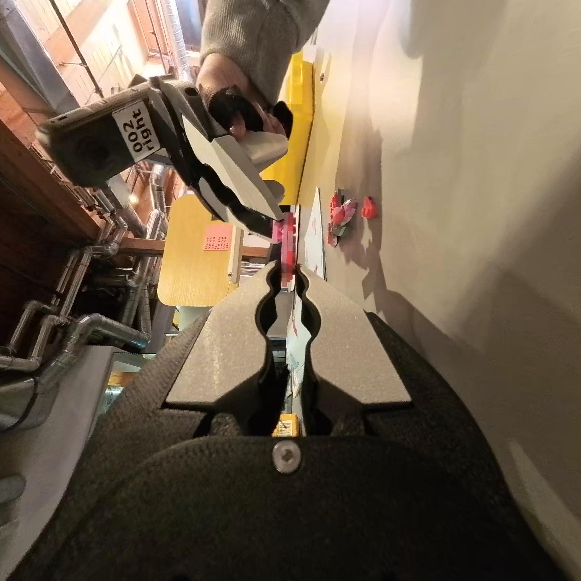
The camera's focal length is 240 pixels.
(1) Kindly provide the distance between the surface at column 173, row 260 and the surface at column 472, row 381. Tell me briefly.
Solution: About 28.7 inches apart.
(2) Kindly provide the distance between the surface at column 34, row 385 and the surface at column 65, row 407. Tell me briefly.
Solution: Roughly 14.6 inches.
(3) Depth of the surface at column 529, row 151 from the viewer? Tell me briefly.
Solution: Looks like 2.8 inches.
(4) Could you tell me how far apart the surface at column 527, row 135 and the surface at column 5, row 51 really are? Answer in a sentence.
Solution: It comes to 119.9 inches.
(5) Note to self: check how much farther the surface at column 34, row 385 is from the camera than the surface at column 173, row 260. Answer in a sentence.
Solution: That's about 60.0 inches.
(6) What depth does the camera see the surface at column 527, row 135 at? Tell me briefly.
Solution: Roughly 2.8 inches from the viewpoint.
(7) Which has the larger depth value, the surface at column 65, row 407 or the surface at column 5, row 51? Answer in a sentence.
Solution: The surface at column 65, row 407 is further.
